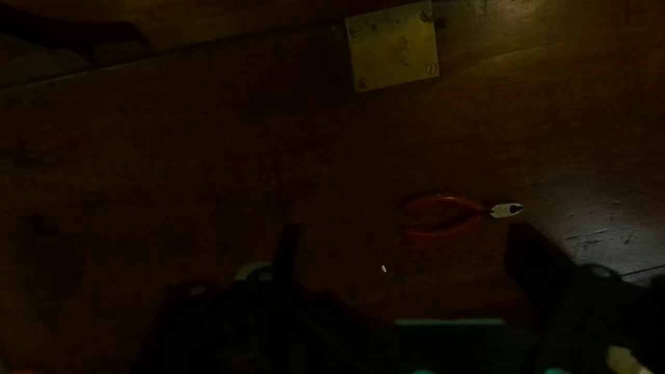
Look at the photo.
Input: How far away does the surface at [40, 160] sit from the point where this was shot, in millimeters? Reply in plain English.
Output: The z-distance from the camera to the surface at [40, 160] is 346 millimeters.
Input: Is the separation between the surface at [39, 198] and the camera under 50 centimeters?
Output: yes
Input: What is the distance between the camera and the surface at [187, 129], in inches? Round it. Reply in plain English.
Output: The distance between the lens and the surface at [187, 129] is 14 inches.
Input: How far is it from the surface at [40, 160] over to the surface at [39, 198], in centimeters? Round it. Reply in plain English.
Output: Between the surface at [40, 160] and the surface at [39, 198], the distance is 4 centimeters.
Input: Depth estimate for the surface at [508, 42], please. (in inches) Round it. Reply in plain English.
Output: The distance between the lens and the surface at [508, 42] is 13 inches.
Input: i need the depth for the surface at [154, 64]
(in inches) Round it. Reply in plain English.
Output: The z-distance from the camera to the surface at [154, 64] is 13 inches.
